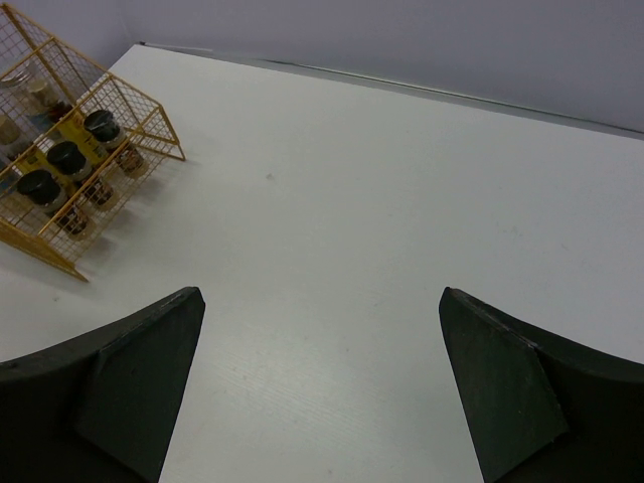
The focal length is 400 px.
(1) I'd like the distance from the camera to the pale bottle near (x=20, y=86).
Solution: 537 mm.
(2) Ranking pixel (x=248, y=327) and pixel (x=423, y=188) by distance from the camera, which comes out farther?
Solution: Pixel (x=423, y=188).
(3) Distance of the jars near (x=65, y=156) from the lens?
Solution: 503 mm.
(4) Quick one: depth of pixel (x=625, y=254)?
Solution: 512 mm.
(5) Is the separation between pixel (x=39, y=101) and the camera under 1000 mm? (yes/no)
Solution: Yes.
(6) closer to camera: pixel (x=455, y=314) or pixel (x=340, y=376)?
Solution: Pixel (x=455, y=314).
